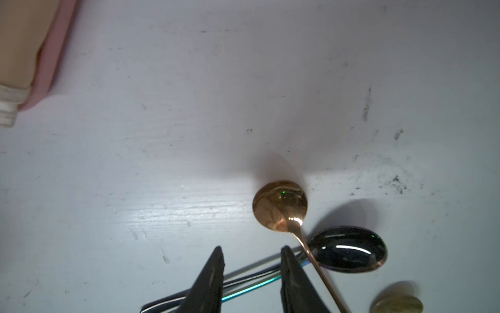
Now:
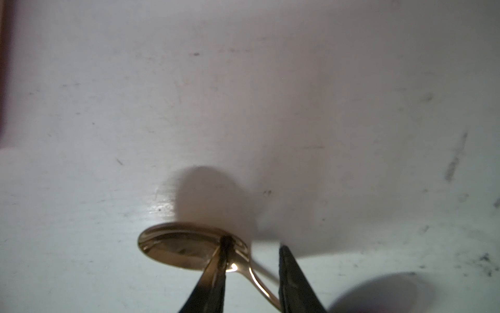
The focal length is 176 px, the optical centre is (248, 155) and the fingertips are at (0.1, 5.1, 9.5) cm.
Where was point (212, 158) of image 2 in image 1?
[211, 104]
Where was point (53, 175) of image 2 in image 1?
[90, 116]
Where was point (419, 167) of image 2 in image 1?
[346, 111]
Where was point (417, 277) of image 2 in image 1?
[356, 197]
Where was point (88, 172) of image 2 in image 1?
[119, 114]
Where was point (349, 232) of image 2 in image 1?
[307, 161]
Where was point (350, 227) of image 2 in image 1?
[307, 157]
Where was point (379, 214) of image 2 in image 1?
[325, 147]
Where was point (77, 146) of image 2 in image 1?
[113, 94]
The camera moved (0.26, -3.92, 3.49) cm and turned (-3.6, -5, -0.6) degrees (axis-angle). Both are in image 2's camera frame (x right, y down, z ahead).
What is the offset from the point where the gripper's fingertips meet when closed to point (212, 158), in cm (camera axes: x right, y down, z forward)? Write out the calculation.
In image 1: (211, 104)
Lens distortion: small, but non-square pixels can throw off triangulation
Estimated depth ≈ 7.8 cm
Right of the camera = (x - centre x) * depth / focal length = (212 - 248) * 7.8 / 176 = -1.6 cm
Down from the camera = (y - centre y) * depth / focal length = (158 - 155) * 7.8 / 176 = 0.1 cm
From the fingertips = (right, down, depth) - fingertips = (-1.6, 0.1, 7.8) - (0.1, 5.1, 9.5) = (-1.7, -5.0, -1.7) cm
If I closed now, would that point be between the fingertips? no
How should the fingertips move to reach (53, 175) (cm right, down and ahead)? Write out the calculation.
In image 1: (90, 116)
Lens distortion: small
With the camera's turn undone = (90, 116) rotated by (3.6, 5, 0.6) degrees = (114, 106)
Shift in y = 106 - 175 = -69 px
Pixels from centre = 106 - 155 = -49 px
Depth = (focal length * move down - pixels from centre * move ahead) / shift = (176 * (-3.92) - (-49) * 3.49) / (-69) = (-689.92 - (-171.01)) / (-69) = -518.91 / (-69) = 7.5 cm
Right of the camera = (x - centre x) * depth / focal length = (53 - 248) * 7.5 / 176 = -8.3 cm
Down from the camera = (y - centre y) * depth / focal length = (175 - 155) * 7.5 / 176 = 0.9 cm
From the fingertips = (right, down, depth) - fingertips = (-8.3, 0.9, 7.5) - (0.1, 5.1, 9.5) = (-8.4, -4.2, -2.0) cm
If I closed now, would that point be between the fingertips? no
